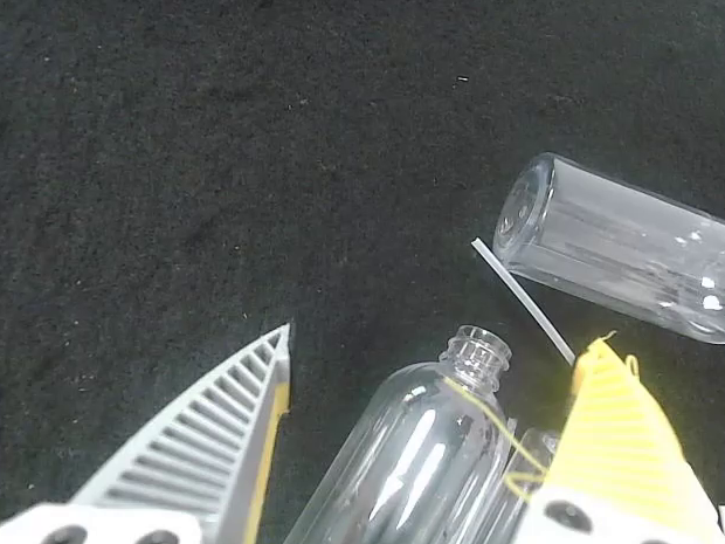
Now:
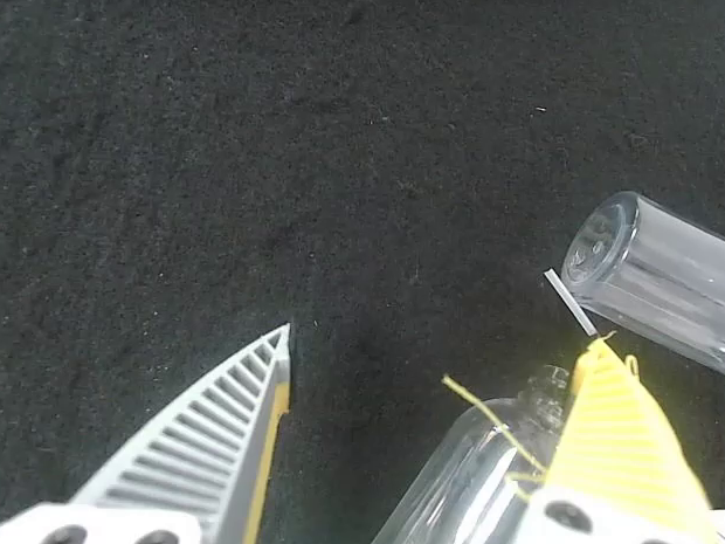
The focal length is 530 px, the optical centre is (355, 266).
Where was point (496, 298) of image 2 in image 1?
[429, 273]
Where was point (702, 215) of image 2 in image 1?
[631, 171]
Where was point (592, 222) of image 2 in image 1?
[517, 188]
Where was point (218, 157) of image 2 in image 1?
[130, 156]
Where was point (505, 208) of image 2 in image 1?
[433, 182]
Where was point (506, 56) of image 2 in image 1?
[425, 28]
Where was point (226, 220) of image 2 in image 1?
[144, 220]
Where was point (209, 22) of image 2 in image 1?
[113, 18]
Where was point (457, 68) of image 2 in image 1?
[375, 44]
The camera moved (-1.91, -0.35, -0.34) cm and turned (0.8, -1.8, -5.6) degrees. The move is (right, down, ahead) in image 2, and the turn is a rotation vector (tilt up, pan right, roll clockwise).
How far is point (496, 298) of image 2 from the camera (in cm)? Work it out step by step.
Same point in image 1: (429, 273)
Lens distortion: small
Corrected for the turn = (429, 273) rotated by (-0.8, 1.8, 5.6) degrees = (445, 288)
Disparity in x = 445 - 496 = -51 px
Pixels from centre = 445 - 355 = 90 px
Depth = (focal length · move right - pixels from centre · move ahead) / disparity = (530 · (-1.91) - 90 · (-0.34)) / (-51) = (-1012.3 - (-30.6)) / (-51) = -981.7 / (-51) = 19.2 cm
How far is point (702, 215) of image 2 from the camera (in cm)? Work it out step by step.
Same point in image 1: (631, 171)
Lens distortion: small
Corrected for the turn = (631, 171) rotated by (-0.8, 1.8, 5.6) degrees = (660, 206)
Disparity in x = 660 - 702 = -42 px
Pixels from centre = 660 - 355 = 305 px
Depth = (focal length · move right - pixels from centre · move ahead) / disparity = (530 · (-1.91) - 305 · (-0.34)) / (-42) = (-1012.3 - (-103.7)) / (-42) = -908.6 / (-42) = 21.6 cm
